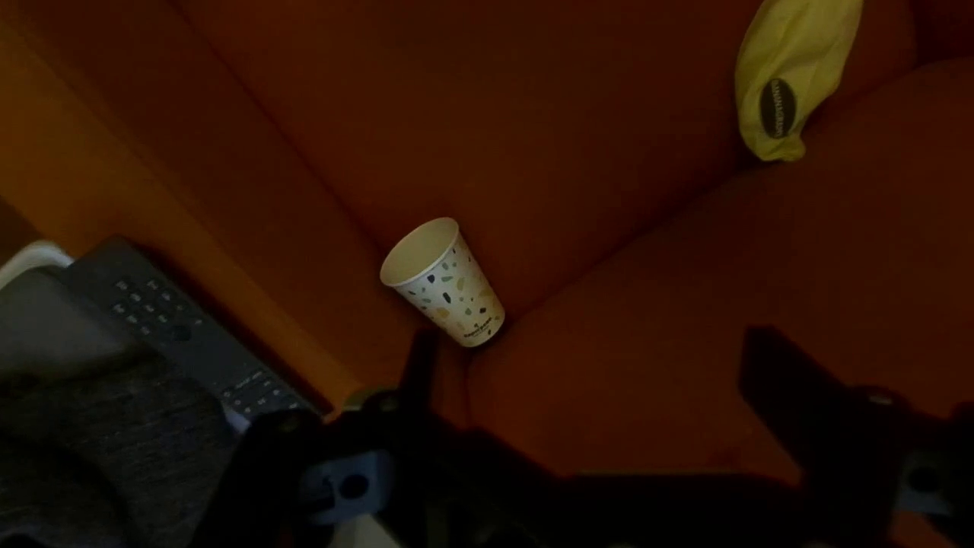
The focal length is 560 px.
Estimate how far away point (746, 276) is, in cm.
47.7
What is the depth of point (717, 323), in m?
0.46
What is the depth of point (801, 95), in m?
0.49
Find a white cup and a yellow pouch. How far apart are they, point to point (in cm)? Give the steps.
White cup: at (456, 293), depth ≈ 51.5 cm
Yellow pouch: at (806, 49), depth ≈ 47.7 cm
Gap in the image plane ≈ 36.7 cm
Depth gap = 51.5 - 47.7 = 3.8 cm
Total distance = √(gap in the image plane² + depth gap²) = √(36.7² + 3.8²) = 36.9 cm
